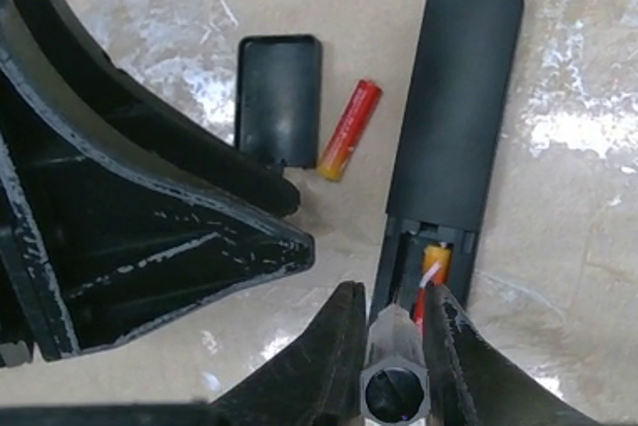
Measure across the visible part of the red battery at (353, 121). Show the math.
Actual span ≈ 4.3 cm
Endpoints: (326, 176), (373, 82)
Apparent span = √((373 - 326)² + (176 - 82)²) = 105 px
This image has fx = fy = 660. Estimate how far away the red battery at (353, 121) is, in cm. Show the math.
Depth = focal length × actual span / apparent span = 660 × 4.3 / 105 = 27.0 cm
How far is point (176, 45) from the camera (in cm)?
30.5
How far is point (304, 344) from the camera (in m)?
0.107
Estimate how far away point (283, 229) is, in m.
0.213
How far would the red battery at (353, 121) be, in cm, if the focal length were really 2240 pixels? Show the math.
Depth = focal length × actual span / apparent span = 2240 × 4.3 / 105 = 91.7 cm
